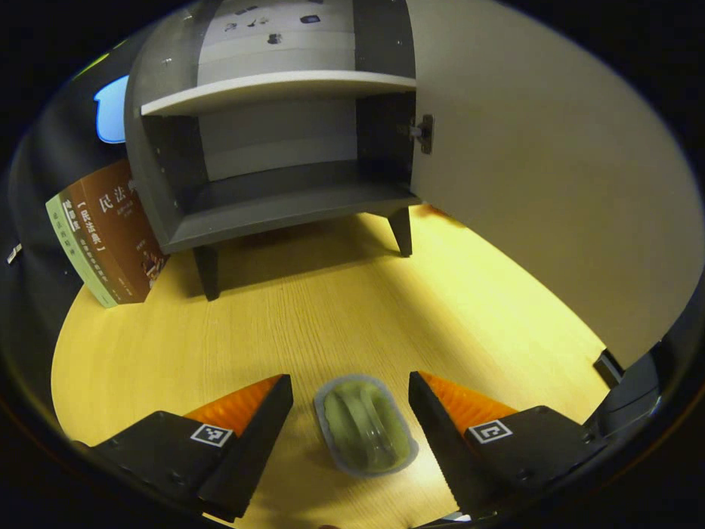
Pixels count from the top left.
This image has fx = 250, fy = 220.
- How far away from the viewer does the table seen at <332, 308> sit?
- 12.4 inches
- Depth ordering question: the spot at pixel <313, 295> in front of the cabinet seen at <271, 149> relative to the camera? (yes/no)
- yes
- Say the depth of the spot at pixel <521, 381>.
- 8.1 inches
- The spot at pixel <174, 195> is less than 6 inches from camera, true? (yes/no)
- no
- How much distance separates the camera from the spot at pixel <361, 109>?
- 16.6 inches
